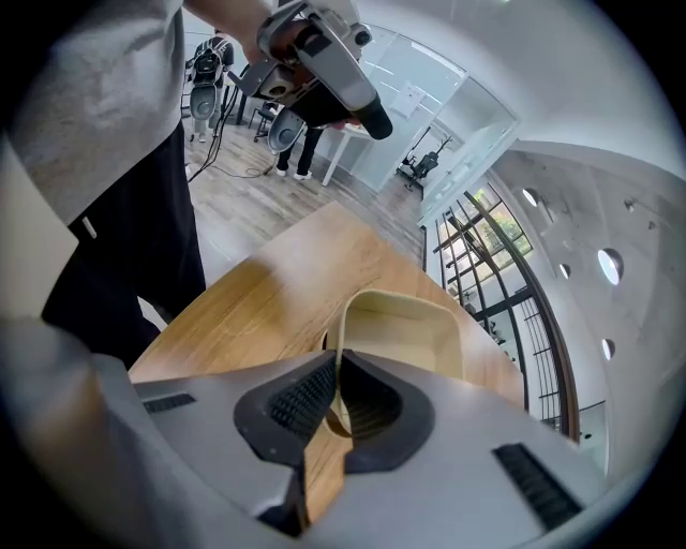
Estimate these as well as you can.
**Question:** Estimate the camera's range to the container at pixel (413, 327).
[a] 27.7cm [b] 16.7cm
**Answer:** [b]

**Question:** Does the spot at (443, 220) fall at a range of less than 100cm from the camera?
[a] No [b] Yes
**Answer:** [a]

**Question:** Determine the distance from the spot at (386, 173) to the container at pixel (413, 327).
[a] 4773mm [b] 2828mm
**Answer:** [b]

